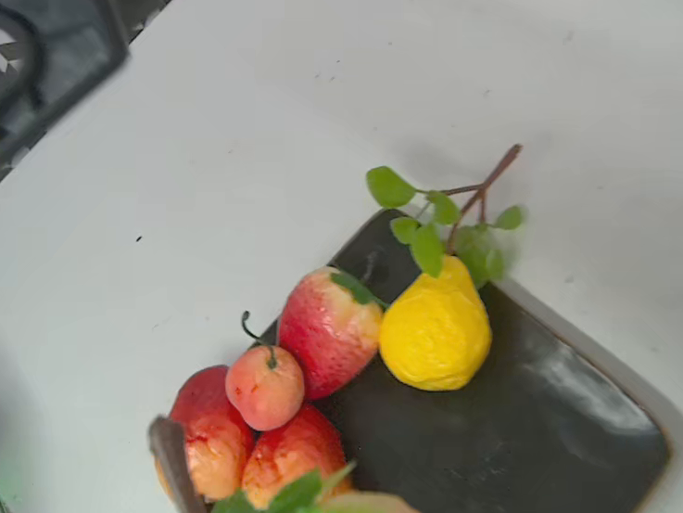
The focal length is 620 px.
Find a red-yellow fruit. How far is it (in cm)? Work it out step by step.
Pixel: (264, 381)
Edges: (238, 358), (294, 414)
Size in the image = sqrt((294 - 238)^2 + (414 - 358)^2) = 79 px
Actual size: about 3.9 cm
Distance from the camera = focal length * actual size / size in the image = 620 * 3.9 / 79 = 30.6 cm
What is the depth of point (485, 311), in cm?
33.9
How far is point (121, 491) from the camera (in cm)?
37.7
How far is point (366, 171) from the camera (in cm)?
41.5
